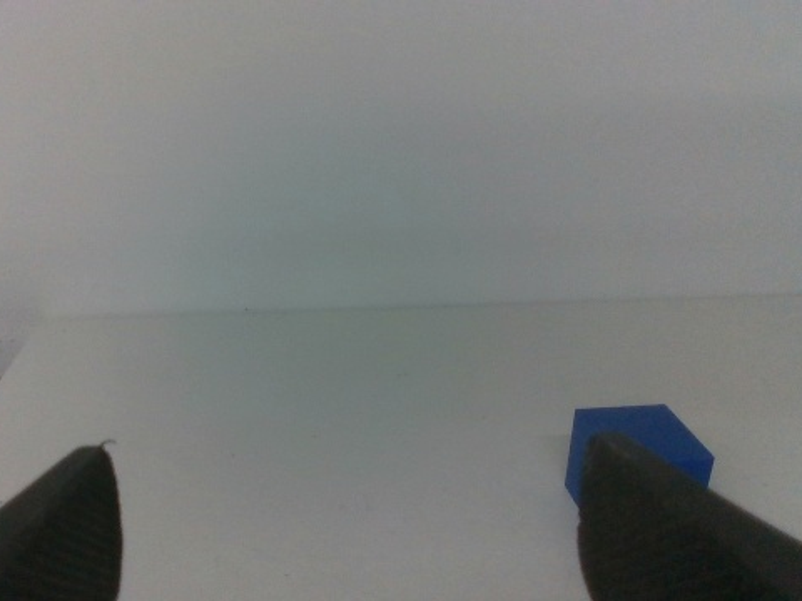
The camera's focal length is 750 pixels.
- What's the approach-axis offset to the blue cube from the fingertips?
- The blue cube: 24.1 cm.
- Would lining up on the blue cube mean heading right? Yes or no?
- yes
